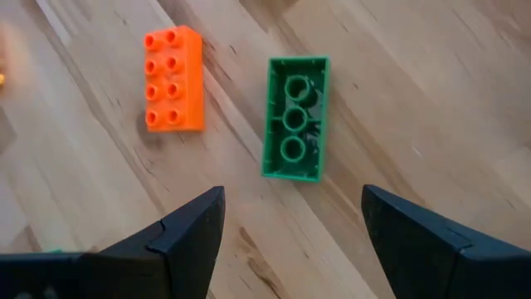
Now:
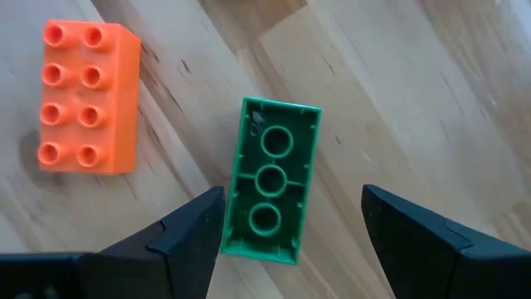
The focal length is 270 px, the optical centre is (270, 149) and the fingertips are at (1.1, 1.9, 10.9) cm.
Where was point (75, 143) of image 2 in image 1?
[165, 109]
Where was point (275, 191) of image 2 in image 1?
[298, 126]
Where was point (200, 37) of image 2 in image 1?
[240, 26]
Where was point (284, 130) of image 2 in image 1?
[302, 78]
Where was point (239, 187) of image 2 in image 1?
[273, 127]
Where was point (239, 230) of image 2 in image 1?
[275, 160]
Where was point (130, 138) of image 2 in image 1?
[199, 103]
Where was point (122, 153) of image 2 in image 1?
[193, 113]
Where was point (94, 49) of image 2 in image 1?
[171, 45]
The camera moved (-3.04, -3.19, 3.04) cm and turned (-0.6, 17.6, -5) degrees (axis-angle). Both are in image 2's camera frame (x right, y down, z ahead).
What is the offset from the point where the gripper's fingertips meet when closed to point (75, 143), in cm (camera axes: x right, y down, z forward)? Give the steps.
Match in image 1: (165, 109)
Lens distortion: small
Without the rotation = (165, 109) rotated by (0.6, -17.6, 5) degrees = (58, 83)
Shift in y = 83 - 143 = -60 px
Pixels from centre = 83 - 149 = -66 px
Depth = (focal length × move down - pixels from centre × move ahead) / shift = (270 × (-3.19) - (-66) × 3.04) / (-60) = (-861.3 - (-200.64)) / (-60) = -660.66 / (-60) = 11.0 cm
Right of the camera ≈ -8.1 cm
Down from the camera ≈ -0.3 cm
Offset = (right, down, depth) - fingertips = (-8.1, -0.3, 11.0) - (1.1, 1.9, 10.9) = (-9.2, -2.2, 0.1) cm
If I closed now, would that point be between the fingertips? no
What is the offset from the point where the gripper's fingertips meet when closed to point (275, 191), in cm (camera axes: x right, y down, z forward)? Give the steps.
Match in image 1: (298, 126)
Lens distortion: small
Without the rotation = (298, 126) rotated by (0.6, -17.6, 5) degrees = (216, 122)
Shift in y = 122 - 191 = -69 px
Pixels from centre = 122 - 149 = -27 px
Depth = (focal length × move down - pixels from centre × move ahead) / shift = (270 × (-3.19) - (-27) × 3.04) / (-69) = (-861.3 - (-82.08)) / (-69) = -779.22 / (-69) = 11.3 cm
Right of the camera = (x - centre x) × depth / focal length = (275 - 270) × 11.3 / 270 = 0.2 cm
Down from the camera = (y - centre y) × depth / focal length = (191 - 149) × 11.3 / 270 = 1.8 cm
Offset = (right, down, depth) - fingertips = (0.2, 1.8, 11.3) - (1.1, 1.9, 10.9) = (-0.9, -0.1, 0.4) cm
If I closed now, would that point be between the fingertips? yes
